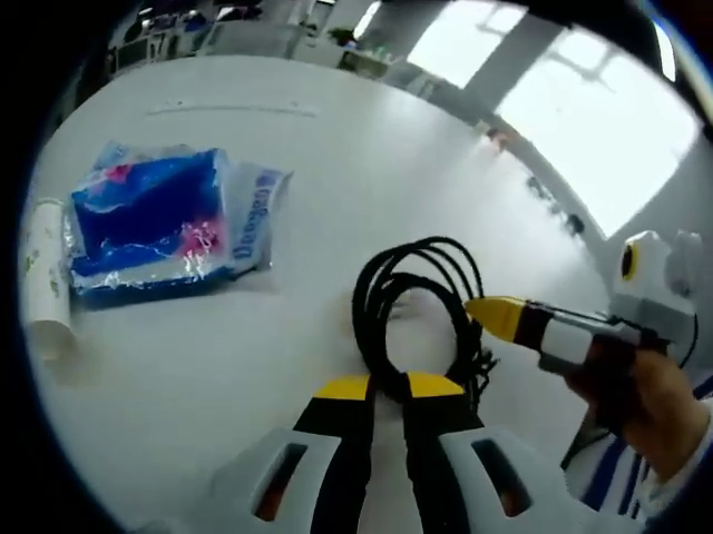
Can you estimate how far the spot at pixel (x=560, y=280) is from the white desk at pixel (x=334, y=167)?
(A) 0.298 m
(B) 0.493 m
=> (B)
Measure how far the spot at pixel (x=259, y=432) and the spot at pixel (x=399, y=167) are from each other.
(A) 0.221 m
(B) 0.327 m
(C) 0.101 m
(D) 0.150 m
=> (B)
What's the distance to the white desk at pixel (x=334, y=167) from the camera position?
(A) 0.238 m
(B) 0.513 m
(C) 1.106 m
=> (A)
Looking at this photo, what's the depth of the spot at pixel (x=372, y=245)?
(A) 0.593 m
(B) 0.342 m
(C) 0.198 m
=> (C)
Distance from camera: which is greater, the spot at pixel (x=560, y=280) or the spot at pixel (x=259, y=432)?
(A) the spot at pixel (x=560, y=280)
(B) the spot at pixel (x=259, y=432)
=> (A)
Tell me the distance from the viewpoint to the spot at pixel (x=459, y=223).
(A) 0.292 m
(B) 0.100 m
(C) 0.171 m
=> (A)
Which is farther away in this picture, the spot at pixel (x=399, y=167) or the spot at pixel (x=361, y=261)?
(A) the spot at pixel (x=399, y=167)
(B) the spot at pixel (x=361, y=261)
=> (A)
What is the depth value of the spot at pixel (x=427, y=205)?
(A) 0.162 m
(B) 0.278 m
=> (B)
